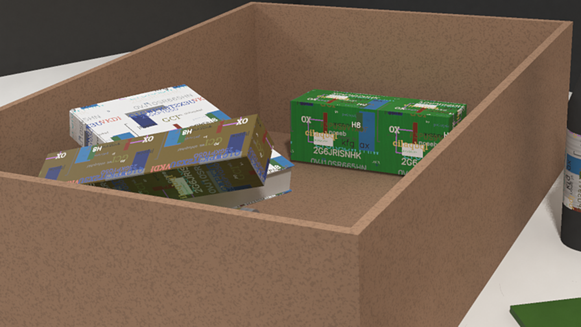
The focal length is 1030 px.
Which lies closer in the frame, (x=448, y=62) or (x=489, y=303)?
(x=489, y=303)

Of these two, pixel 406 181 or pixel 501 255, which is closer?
pixel 406 181

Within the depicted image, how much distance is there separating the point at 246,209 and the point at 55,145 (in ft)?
0.624

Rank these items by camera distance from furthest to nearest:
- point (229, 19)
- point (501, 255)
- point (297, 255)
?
point (229, 19) > point (501, 255) > point (297, 255)

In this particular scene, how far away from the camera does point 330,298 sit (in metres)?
0.647

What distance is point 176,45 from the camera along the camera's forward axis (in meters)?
1.135

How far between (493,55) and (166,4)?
78.7 centimetres

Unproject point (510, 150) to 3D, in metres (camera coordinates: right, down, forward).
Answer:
(0.201, -0.012, 0.939)

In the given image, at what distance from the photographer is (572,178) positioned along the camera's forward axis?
95.8 cm

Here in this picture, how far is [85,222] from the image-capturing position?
720 millimetres

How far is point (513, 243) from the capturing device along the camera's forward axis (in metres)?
0.994

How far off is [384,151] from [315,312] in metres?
0.526

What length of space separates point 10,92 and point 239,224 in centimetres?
100.4

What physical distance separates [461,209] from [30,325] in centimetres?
34.7

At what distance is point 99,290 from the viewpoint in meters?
0.736

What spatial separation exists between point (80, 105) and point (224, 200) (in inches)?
9.04

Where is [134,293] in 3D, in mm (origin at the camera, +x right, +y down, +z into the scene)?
(-110, 91, 721)

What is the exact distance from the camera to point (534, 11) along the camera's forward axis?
147.2 cm

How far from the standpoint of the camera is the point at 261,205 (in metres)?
1.103

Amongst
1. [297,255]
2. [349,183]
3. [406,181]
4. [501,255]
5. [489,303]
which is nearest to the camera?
[297,255]

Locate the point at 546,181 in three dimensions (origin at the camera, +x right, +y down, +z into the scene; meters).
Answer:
(0.275, 0.019, 1.100)

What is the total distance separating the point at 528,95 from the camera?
0.977m

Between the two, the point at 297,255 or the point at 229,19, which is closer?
the point at 297,255
